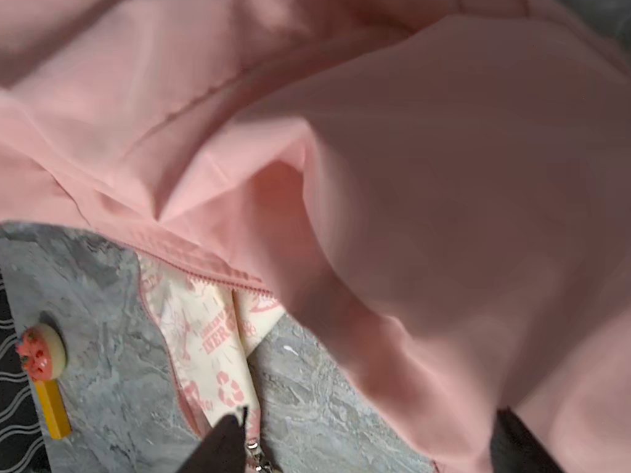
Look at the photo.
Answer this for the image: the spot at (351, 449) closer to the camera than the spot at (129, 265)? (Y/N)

Y.

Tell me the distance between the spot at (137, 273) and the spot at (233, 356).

15.1 centimetres.

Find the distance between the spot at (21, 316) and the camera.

64.7 centimetres.

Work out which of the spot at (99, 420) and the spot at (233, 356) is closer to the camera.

The spot at (233, 356).

